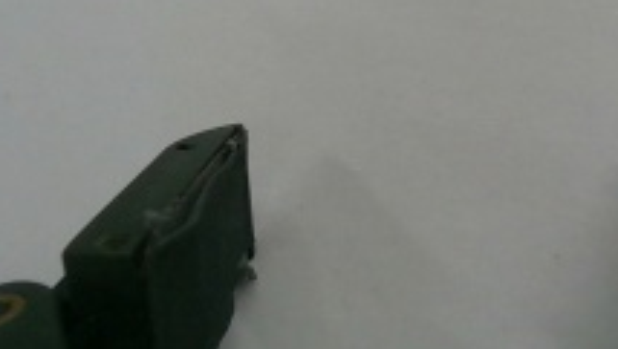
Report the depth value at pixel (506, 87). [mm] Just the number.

129

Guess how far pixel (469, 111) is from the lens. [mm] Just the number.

129

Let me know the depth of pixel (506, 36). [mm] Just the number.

133

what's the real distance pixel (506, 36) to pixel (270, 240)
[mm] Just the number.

67

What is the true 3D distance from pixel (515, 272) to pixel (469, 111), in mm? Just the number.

35

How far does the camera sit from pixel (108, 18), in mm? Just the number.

148

